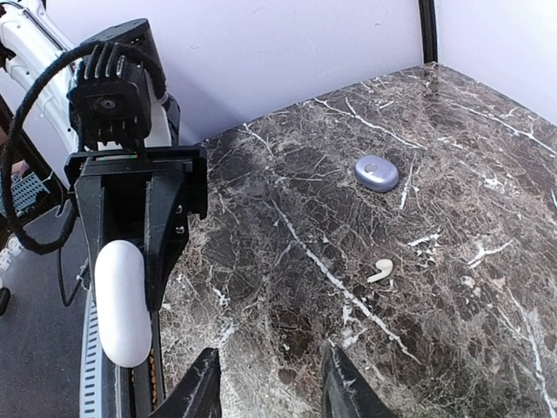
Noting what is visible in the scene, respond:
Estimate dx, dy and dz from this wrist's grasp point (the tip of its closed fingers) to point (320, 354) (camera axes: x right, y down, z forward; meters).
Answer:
(0.046, 0.081, 0.157)

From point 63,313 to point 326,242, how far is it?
1.312 ft

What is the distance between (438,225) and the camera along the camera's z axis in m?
0.306

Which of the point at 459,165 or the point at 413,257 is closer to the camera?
the point at 413,257

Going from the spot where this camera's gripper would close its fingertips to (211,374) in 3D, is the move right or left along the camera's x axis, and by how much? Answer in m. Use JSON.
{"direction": "left", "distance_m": 0.019}

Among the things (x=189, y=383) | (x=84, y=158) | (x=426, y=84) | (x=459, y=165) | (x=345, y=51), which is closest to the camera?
(x=189, y=383)

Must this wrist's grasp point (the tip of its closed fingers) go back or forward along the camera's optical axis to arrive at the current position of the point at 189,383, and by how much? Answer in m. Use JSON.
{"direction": "back", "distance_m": 0.024}

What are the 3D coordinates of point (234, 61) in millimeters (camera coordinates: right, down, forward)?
(-75, -310, 569)

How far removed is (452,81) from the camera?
0.524 metres

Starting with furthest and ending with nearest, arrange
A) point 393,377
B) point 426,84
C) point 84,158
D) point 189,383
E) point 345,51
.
point 345,51 → point 426,84 → point 393,377 → point 84,158 → point 189,383

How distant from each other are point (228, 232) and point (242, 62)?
38.5cm

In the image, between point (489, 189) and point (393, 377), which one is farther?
point (489, 189)

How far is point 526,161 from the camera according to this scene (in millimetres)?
323

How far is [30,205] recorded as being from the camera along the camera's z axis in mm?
657

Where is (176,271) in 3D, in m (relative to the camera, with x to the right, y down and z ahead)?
(-0.123, 0.080, 0.371)

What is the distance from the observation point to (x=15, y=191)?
0.640 meters

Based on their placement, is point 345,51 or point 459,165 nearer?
point 459,165

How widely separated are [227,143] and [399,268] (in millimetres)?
402

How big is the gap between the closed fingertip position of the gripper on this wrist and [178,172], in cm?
12.3

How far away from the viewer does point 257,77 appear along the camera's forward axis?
60.5cm

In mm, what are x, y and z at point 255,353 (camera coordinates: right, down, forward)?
(-14, 139, 267)

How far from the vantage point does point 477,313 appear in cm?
22.4

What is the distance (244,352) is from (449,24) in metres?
0.795

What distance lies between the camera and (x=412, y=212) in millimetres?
330

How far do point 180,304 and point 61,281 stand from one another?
0.871 feet

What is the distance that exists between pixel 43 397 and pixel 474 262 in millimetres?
556

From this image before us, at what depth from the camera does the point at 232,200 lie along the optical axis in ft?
1.439
